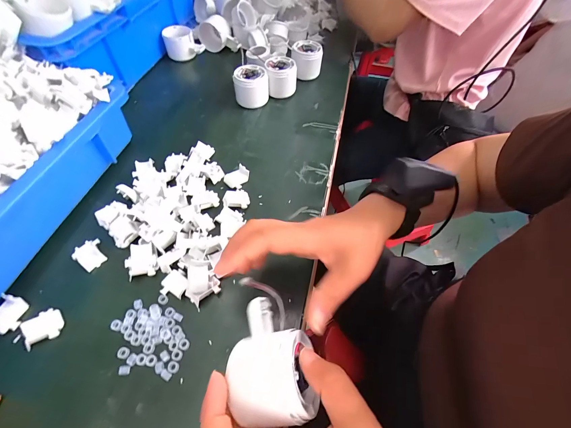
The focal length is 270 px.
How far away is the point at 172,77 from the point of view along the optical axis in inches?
21.72

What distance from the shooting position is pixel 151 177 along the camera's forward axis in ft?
1.189

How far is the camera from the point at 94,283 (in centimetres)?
29.4

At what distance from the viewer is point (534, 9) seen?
50.7cm

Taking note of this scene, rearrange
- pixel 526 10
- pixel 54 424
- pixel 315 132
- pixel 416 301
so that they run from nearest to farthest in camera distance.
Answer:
pixel 54 424 → pixel 416 301 → pixel 315 132 → pixel 526 10

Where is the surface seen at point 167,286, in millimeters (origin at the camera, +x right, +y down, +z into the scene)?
(-126, 77, 288)

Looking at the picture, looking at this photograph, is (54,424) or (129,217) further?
(129,217)

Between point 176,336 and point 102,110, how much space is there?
0.290 metres

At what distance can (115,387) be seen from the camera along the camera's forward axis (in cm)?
24.0

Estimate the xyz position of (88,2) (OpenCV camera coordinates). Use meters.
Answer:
(-0.278, -0.299, 0.380)

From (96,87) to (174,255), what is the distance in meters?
0.228

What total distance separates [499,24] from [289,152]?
528mm

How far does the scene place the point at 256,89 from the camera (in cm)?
45.7

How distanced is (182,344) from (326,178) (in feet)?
0.881

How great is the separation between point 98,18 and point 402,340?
2.076ft

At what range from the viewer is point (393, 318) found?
1.309 ft

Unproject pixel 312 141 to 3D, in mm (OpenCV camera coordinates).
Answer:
(44, -117, 434)

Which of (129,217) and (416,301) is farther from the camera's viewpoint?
(416,301)

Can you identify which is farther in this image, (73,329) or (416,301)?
(416,301)

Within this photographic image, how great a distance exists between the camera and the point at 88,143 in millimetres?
325

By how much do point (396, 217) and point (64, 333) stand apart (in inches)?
13.43

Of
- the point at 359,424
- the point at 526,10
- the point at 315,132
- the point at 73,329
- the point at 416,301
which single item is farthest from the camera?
the point at 526,10

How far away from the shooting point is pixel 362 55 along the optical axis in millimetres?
1515
